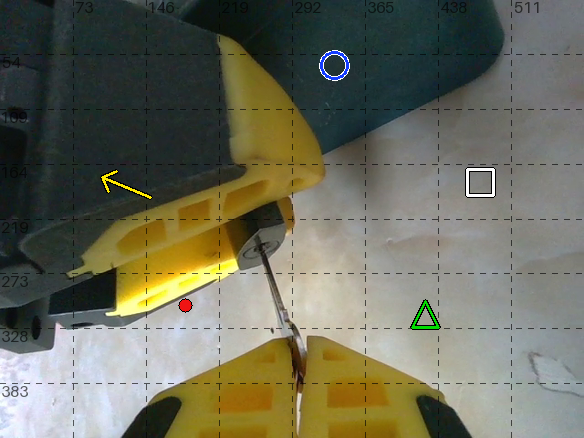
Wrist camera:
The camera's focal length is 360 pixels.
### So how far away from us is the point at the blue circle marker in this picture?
0.101 metres

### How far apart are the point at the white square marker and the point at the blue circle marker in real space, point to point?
0.055 metres

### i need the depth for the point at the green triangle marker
0.106 metres

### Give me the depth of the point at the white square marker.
0.105 metres

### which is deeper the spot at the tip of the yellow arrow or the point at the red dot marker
the point at the red dot marker

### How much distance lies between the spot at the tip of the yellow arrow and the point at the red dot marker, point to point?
0.137 metres

